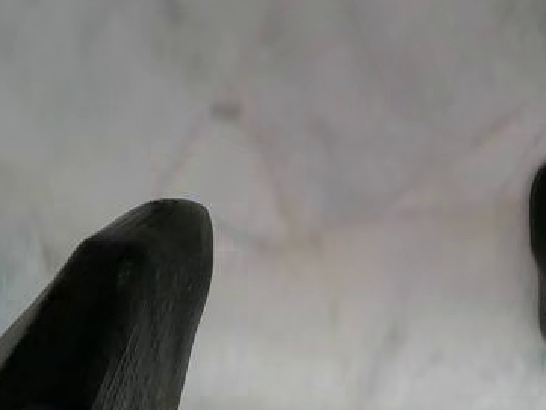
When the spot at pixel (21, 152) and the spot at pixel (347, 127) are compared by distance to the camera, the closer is the spot at pixel (347, 127).
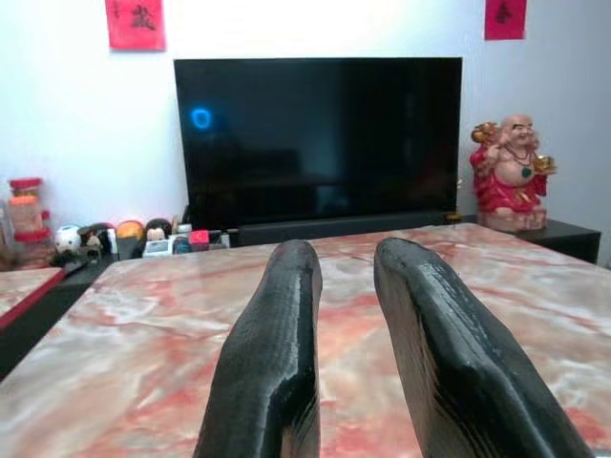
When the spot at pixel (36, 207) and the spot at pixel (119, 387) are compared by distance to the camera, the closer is the spot at pixel (119, 387).
